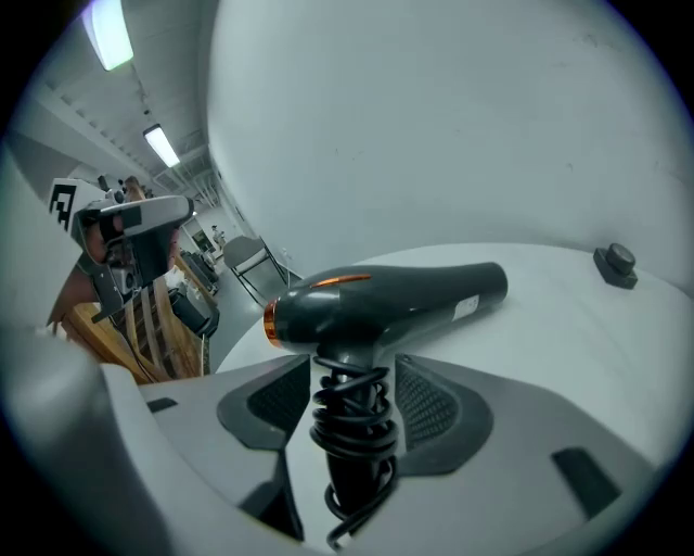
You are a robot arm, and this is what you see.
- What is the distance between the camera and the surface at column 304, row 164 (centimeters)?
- 50.9 cm
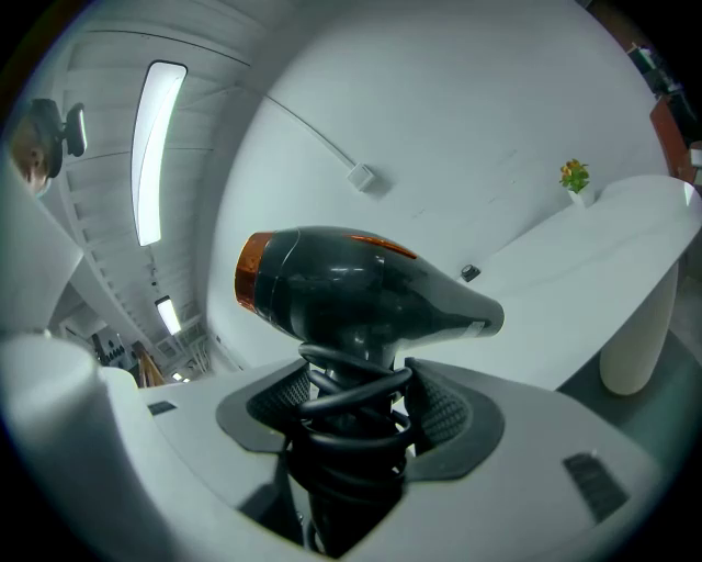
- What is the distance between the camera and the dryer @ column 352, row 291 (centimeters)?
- 8.8 cm
